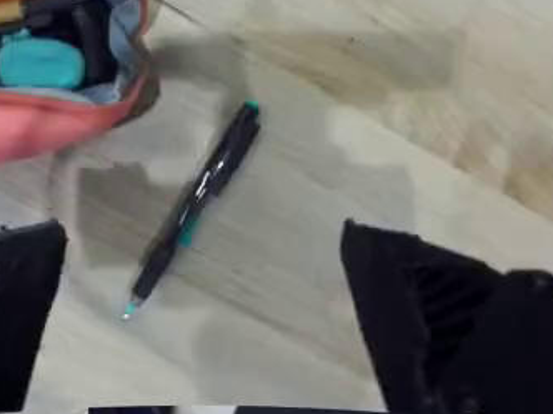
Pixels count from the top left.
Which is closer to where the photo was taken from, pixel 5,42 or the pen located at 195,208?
Pixel 5,42
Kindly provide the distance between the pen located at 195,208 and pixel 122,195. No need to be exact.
43 mm
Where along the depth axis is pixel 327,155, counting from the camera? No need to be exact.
355 mm
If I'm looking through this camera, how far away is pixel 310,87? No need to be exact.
345 mm
